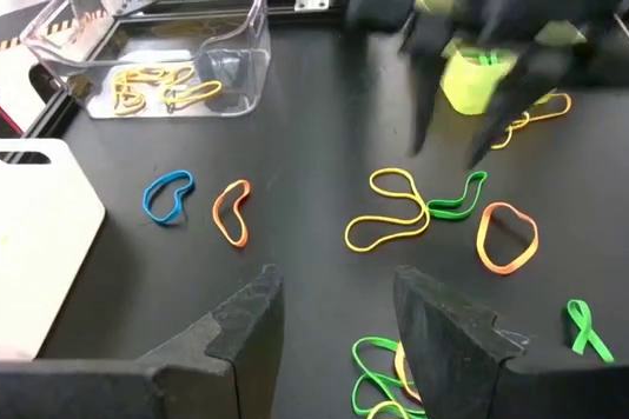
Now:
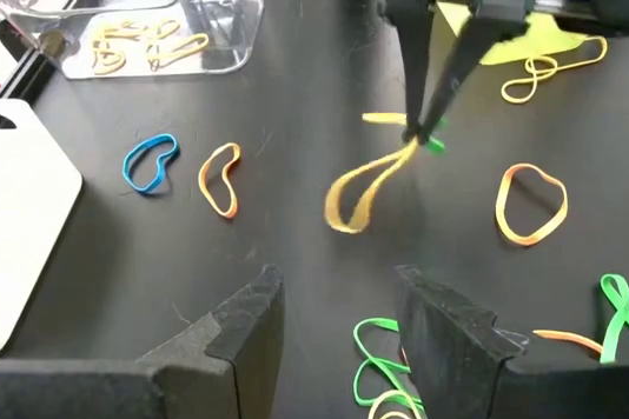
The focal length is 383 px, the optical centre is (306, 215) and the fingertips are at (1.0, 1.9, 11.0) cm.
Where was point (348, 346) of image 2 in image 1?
[347, 362]
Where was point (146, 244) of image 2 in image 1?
[163, 270]
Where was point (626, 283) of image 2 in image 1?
[587, 307]
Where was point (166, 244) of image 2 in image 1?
[182, 270]
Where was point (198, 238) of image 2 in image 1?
[211, 264]
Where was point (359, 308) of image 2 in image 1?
[357, 326]
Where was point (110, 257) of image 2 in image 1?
[130, 281]
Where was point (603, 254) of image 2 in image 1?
[570, 284]
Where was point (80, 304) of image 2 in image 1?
[102, 324]
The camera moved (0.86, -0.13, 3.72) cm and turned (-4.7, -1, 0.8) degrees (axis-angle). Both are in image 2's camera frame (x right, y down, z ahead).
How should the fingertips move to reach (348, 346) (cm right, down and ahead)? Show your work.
Match in image 1: (347, 362)
Lens distortion: small
Corrected for the turn = (347, 362) rotated by (4.7, 1, -0.8) degrees = (354, 327)
Disparity in y = 327 - 346 = -19 px
Pixels from centre = 327 - 215 = 112 px
Depth = (focal length · move down - pixels from centre · move ahead) / disparity = (383 · (-0.13) - 112 · 3.72) / (-19) = (-49.79 - 416.64) / (-19) = -466.43 / (-19) = 24.5 cm
Right of the camera = (x - centre x) · depth / focal length = (348 - 306) · 24.5 / 383 = 2.7 cm
Down from the camera = (y - centre y) · depth / focal length = (346 - 215) · 24.5 / 383 = 8.4 cm
From the fingertips = (right, down, depth) - fingertips = (2.7, 8.4, 24.5) - (1.0, 1.9, 11.0) = (1.7, 6.5, 13.5) cm
Would closing now pinch that exact spot? no
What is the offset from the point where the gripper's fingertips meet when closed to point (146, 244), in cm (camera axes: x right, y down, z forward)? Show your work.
Match in image 1: (163, 270)
Lens distortion: small
Corrected for the turn = (163, 270) rotated by (4.7, 1, -0.8) degrees = (172, 240)
Disparity in x = 172 - 146 = 26 px
Pixels from centre = 172 - 306 = -134 px
Depth = (focal length · move right - pixels from centre · move ahead) / disparity = (383 · 0.86 - (-134) · 3.72) / 26 = (329.38 - (-498.48)) / 26 = 827.86 / 26 = 31.8 cm
Right of the camera = (x - centre x) · depth / focal length = (146 - 306) · 31.8 / 383 = -13.3 cm
Down from the camera = (y - centre y) · depth / focal length = (244 - 215) · 31.8 / 383 = 2.4 cm
From the fingertips = (right, down, depth) - fingertips = (-13.3, 2.4, 31.8) - (1.0, 1.9, 11.0) = (-14.3, 0.5, 20.8) cm
Would closing now pinch that exact spot? no
